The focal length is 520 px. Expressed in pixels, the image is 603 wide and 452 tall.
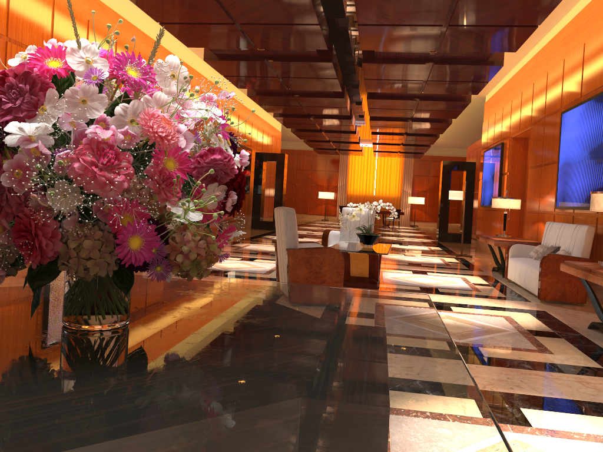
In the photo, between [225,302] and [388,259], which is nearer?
[225,302]

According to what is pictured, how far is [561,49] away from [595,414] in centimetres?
700

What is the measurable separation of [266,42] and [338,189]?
67.7 feet

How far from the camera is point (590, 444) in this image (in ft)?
7.89

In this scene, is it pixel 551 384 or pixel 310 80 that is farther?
pixel 310 80

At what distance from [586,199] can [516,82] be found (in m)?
5.07

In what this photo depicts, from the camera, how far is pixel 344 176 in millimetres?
27864

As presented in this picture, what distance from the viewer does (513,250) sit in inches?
304

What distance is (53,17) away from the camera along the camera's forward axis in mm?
6667

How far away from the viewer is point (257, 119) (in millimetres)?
17667

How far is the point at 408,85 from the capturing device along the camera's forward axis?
9.65 metres

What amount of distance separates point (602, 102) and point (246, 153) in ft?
21.0

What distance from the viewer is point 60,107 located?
3.04 ft

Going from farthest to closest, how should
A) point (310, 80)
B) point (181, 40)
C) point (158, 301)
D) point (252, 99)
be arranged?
point (252, 99) → point (310, 80) → point (181, 40) → point (158, 301)

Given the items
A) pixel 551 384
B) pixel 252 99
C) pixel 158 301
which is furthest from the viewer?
pixel 252 99

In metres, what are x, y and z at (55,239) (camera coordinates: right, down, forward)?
(-0.45, 0.06, 0.95)

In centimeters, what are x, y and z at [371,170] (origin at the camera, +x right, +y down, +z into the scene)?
(374, -182, 2775)

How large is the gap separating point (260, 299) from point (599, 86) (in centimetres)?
661

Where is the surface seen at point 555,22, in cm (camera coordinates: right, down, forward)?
(415, -298, 853)

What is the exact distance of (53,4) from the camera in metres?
6.67

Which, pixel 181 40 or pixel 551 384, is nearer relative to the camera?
pixel 551 384

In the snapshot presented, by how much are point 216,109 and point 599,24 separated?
7339 millimetres

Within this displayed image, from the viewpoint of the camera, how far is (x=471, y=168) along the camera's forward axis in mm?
15901
